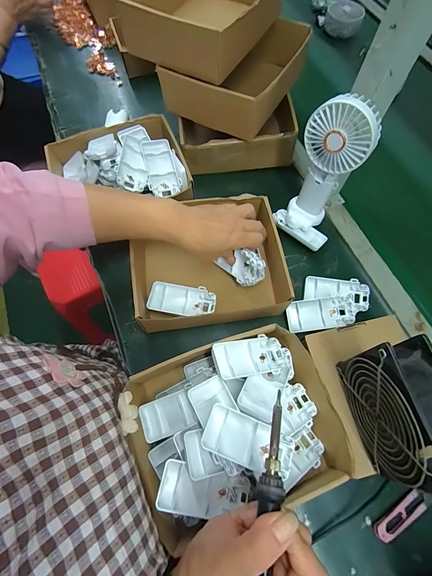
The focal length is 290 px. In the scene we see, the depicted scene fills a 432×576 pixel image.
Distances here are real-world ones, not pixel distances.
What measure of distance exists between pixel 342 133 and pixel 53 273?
0.763 metres

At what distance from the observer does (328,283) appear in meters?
0.442

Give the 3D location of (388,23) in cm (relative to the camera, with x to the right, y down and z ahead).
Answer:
(17.7, -27.1, 29.2)

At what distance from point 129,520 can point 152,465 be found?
111 mm

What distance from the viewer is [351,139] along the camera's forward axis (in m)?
0.351

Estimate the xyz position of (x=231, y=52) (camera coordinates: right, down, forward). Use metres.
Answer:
(0.021, -0.327, 0.397)

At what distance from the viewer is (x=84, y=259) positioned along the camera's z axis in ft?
2.615

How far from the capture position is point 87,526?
0.679ft

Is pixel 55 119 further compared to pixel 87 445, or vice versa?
pixel 55 119

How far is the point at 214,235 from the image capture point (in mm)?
368

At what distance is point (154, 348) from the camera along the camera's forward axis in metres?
0.417

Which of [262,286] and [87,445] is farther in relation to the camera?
[262,286]

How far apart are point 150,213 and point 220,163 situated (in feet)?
0.849

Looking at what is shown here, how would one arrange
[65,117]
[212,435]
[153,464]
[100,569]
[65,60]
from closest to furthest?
[100,569], [212,435], [153,464], [65,117], [65,60]

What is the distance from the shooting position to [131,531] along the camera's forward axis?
22.8 cm

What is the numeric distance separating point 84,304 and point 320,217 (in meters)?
0.643

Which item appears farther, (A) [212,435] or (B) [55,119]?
(B) [55,119]

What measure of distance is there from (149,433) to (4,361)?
19.7cm

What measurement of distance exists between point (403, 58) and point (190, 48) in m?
0.266

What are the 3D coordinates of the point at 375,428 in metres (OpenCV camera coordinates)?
(0.163, 0.143, 0.290)

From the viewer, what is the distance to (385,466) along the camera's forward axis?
0.942 ft

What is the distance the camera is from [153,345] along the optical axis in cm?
41.9

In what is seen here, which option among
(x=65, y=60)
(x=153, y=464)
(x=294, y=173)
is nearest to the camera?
(x=153, y=464)
